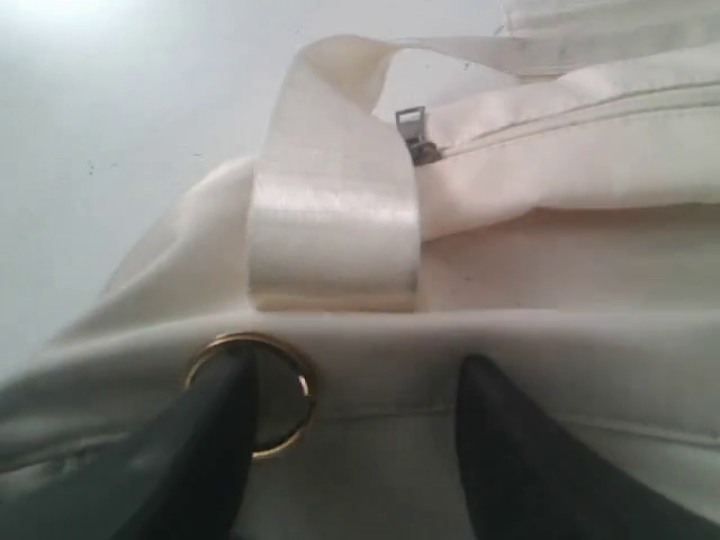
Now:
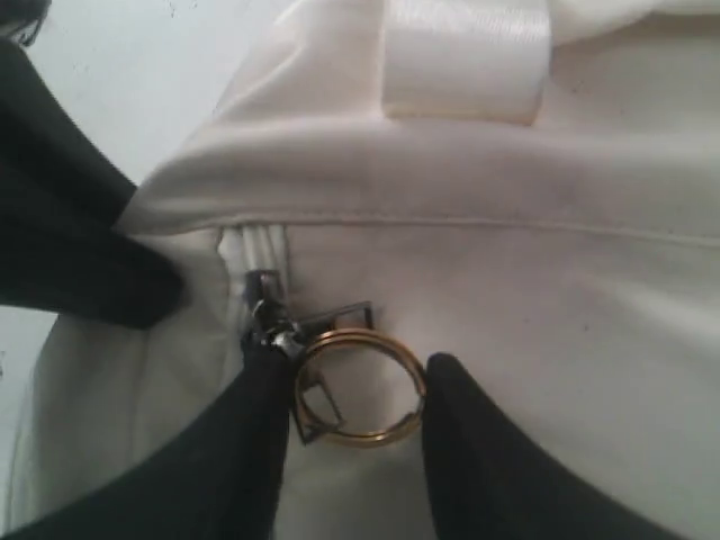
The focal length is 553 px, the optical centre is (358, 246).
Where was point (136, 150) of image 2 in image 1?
[39, 309]
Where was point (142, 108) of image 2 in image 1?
[50, 265]
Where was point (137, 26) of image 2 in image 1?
[54, 182]
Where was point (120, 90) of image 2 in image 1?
[29, 246]
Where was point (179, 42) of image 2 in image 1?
[95, 198]
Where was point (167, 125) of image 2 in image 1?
[74, 283]
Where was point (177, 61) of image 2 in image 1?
[91, 217]
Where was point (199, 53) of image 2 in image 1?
[115, 210]
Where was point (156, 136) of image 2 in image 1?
[62, 295]
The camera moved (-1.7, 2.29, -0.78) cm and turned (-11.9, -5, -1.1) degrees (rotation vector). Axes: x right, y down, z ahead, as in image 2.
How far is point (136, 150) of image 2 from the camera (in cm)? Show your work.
In image 1: (39, 309)
Lens distortion: small
Corrected for the turn = (39, 309) rotated by (11.9, 5, 1.1) degrees = (101, 188)
Disparity in y = 188 - 150 = 38 px
Pixels from centre = 188 - 246 = -58 px
Depth = (focal length · move down - pixels from centre · move ahead) / disparity = (553 · 2.29 - (-58) · (-0.78)) / 38 = (1266.37 - 45.24) / 38 = 1221.13 / 38 = 32.1 cm
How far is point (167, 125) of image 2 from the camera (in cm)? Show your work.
In image 1: (74, 283)
Lens distortion: small
Corrected for the turn = (74, 283) rotated by (11.9, 5, 1.1) degrees = (131, 163)
Disparity in y = 163 - 125 = 38 px
Pixels from centre = 163 - 246 = -83 px
Depth = (focal length · move down - pixels from centre · move ahead) / disparity = (553 · 2.29 - (-83) · (-0.78)) / 38 = (1266.37 - 64.74) / 38 = 1201.63 / 38 = 31.6 cm
